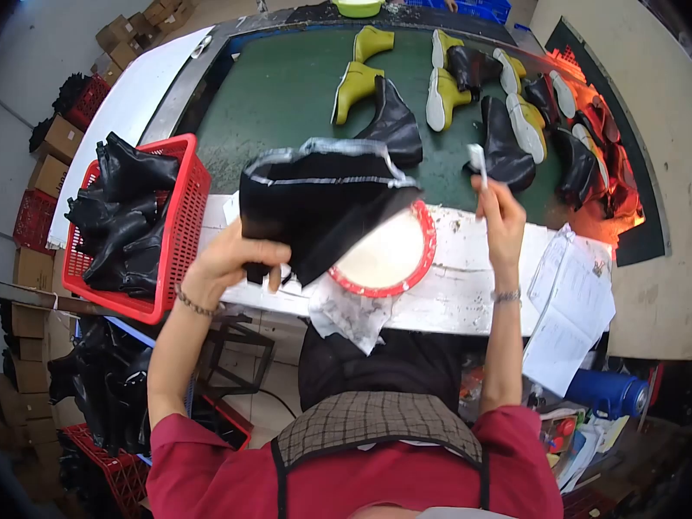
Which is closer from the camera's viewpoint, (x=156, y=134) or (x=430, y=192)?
(x=430, y=192)

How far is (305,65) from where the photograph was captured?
26.63 inches

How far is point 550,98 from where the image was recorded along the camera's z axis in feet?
1.67

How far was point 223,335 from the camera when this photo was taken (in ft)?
3.98

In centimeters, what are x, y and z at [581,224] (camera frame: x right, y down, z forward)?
(62.5, -8.7, 49.1)

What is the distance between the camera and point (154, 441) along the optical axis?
0.624 feet

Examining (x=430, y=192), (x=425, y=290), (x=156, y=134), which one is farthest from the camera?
(x=156, y=134)

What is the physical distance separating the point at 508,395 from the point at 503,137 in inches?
21.73

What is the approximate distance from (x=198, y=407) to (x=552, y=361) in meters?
1.34

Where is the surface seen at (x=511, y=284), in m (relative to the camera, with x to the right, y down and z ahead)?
(0.244, 0.039, 0.335)

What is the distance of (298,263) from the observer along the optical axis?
0.30m

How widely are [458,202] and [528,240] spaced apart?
17.8cm

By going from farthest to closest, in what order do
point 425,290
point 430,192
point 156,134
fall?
point 156,134 > point 430,192 > point 425,290

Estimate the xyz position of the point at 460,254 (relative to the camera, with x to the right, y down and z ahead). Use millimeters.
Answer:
(222, -9, 483)

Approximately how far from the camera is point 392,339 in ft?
1.72

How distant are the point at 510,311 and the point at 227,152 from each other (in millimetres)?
723

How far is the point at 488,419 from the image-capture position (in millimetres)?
271

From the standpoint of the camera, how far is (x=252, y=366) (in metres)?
1.20

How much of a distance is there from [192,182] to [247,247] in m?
0.33

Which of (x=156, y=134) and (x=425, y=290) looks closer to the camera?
(x=425, y=290)

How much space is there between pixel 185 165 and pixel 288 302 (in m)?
0.33

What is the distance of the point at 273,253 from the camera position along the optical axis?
0.853 feet
